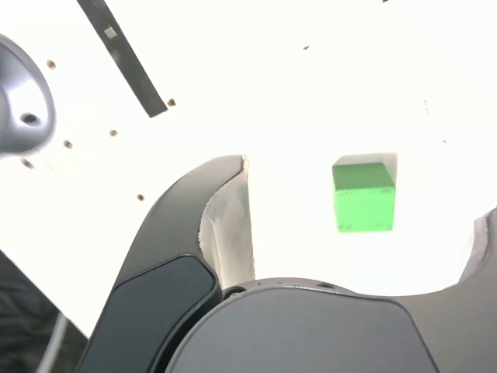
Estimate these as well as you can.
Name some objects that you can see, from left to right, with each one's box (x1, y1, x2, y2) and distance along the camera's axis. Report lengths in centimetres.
black strip: [78, 0, 168, 118], 22.0 cm
green cube: [332, 163, 395, 232], 21.2 cm

